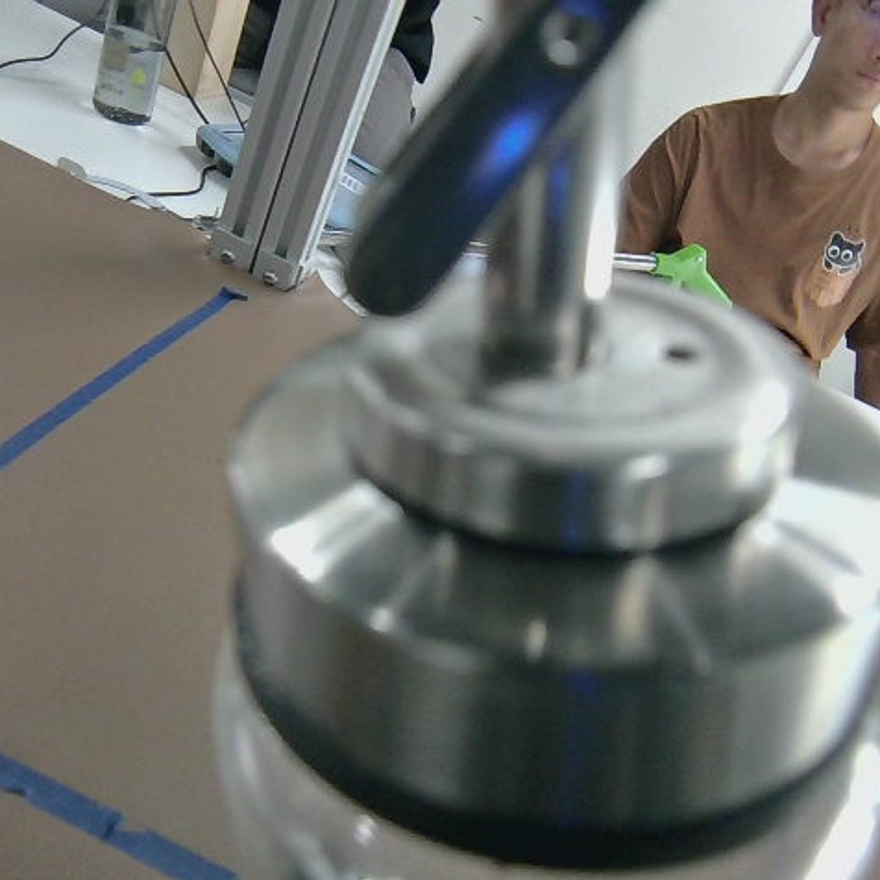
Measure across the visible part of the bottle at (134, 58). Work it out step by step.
Actual size ≈ 6.5 cm
Endpoints: (103, 53), (161, 64)
Size in pixels = sqrt((161 - 103)^2 + (64 - 53)^2) = 59 px
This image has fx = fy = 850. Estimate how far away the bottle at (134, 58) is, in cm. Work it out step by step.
Distance = focal length * actual size / size in pixels = 850 * 6.5 / 59 = 93.6 cm
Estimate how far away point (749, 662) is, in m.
0.151
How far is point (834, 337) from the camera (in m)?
1.428
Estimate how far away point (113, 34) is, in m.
0.978
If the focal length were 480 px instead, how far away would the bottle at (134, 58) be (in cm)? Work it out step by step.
Distance = focal length * actual size / size in pixels = 480 * 6.5 / 59 = 52.9 cm
